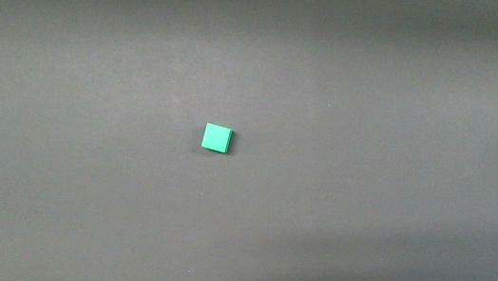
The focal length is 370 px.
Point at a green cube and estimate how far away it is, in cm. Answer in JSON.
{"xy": [217, 136], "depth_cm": 53.8}
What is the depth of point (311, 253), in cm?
58.7
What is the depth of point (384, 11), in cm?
54.8
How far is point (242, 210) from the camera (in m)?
0.58
